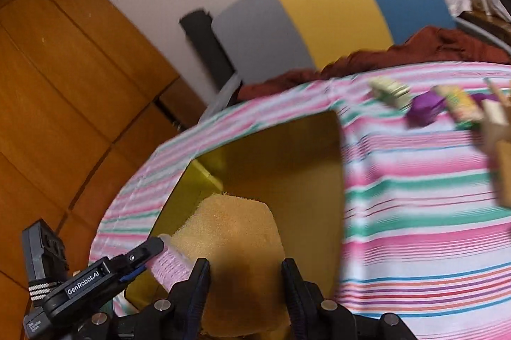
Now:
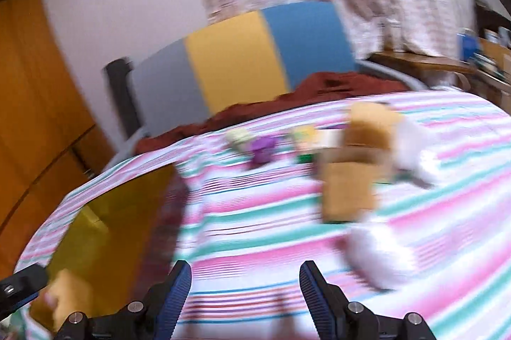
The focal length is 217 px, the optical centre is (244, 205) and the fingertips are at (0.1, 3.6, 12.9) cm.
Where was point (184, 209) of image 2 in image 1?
[345, 167]
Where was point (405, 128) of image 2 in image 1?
out of view
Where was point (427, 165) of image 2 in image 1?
out of view
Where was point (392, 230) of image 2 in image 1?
out of view
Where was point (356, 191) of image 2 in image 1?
out of view
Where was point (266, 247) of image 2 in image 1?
[461, 227]
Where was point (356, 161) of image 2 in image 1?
out of view
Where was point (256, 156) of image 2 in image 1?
[421, 115]
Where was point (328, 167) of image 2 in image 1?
[498, 144]
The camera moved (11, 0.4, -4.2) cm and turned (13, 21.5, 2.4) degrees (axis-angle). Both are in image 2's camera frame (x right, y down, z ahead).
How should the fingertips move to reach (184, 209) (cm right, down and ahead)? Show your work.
Match in image 1: (345, 167)
Lens distortion: too large to triangulate
Depth by eye ≈ 29.1 cm
Right of the camera ≈ -8.2 cm
Down from the camera ≈ 0.4 cm
Offset = (right, down, depth) − fingertips = (-8.2, 0.4, 29.1) − (0.1, 3.6, 12.9) = (-8.3, -3.2, 16.2) cm
Between the fingers? no
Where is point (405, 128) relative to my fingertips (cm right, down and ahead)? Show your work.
Match in image 1: out of view, so can't triangulate
Depth by eye ≈ 20.2 cm
Right of the camera ≈ 20.1 cm
Down from the camera ≈ -9.7 cm
Offset = (right, down, depth) − fingertips = (20.1, -9.7, 20.2) − (0.1, 3.6, 12.9) = (20.0, -13.3, 7.3) cm
Between the fingers? no
